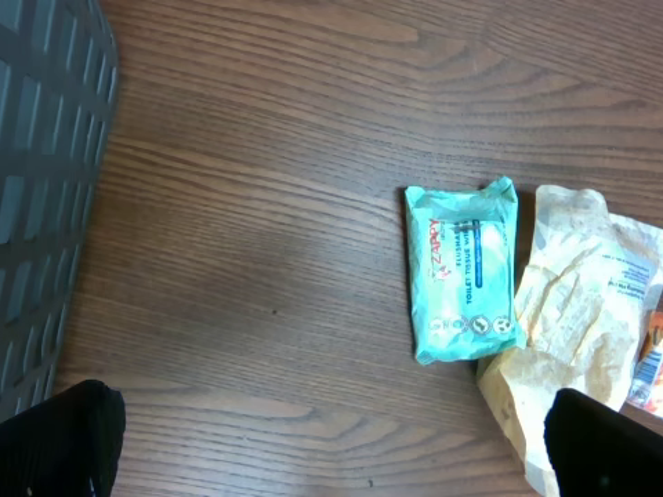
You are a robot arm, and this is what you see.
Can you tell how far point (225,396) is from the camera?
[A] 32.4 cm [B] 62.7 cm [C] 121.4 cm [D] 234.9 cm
A

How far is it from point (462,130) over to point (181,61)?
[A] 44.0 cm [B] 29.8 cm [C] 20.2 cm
C

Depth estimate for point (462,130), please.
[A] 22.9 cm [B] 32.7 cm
B

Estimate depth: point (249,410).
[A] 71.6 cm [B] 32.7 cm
B

